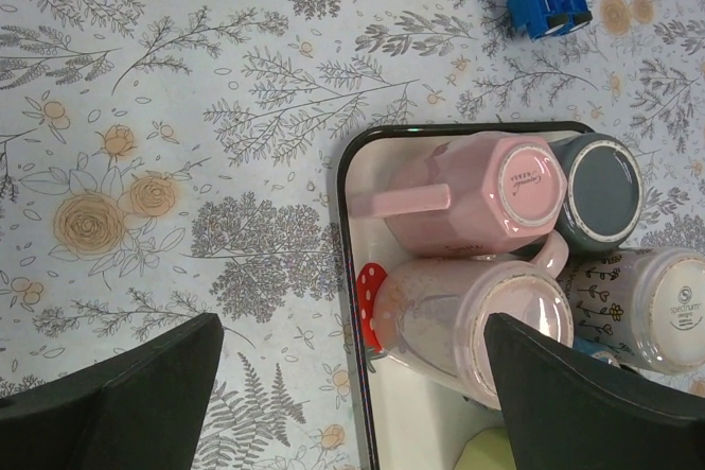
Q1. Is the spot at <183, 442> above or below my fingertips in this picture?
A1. The spot at <183, 442> appears below the fingertips in the picture.

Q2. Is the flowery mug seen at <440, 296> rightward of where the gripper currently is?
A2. Yes

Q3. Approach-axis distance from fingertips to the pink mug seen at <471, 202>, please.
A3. About 111 mm.

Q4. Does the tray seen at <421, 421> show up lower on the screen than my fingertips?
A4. Yes.

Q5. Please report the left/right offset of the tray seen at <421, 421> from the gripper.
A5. I'd say 49 mm right.

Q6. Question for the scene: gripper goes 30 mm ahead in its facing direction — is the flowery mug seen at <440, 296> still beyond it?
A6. Yes

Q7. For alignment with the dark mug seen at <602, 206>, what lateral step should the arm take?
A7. It comes to 168 mm right.

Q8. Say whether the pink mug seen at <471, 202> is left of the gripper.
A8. No

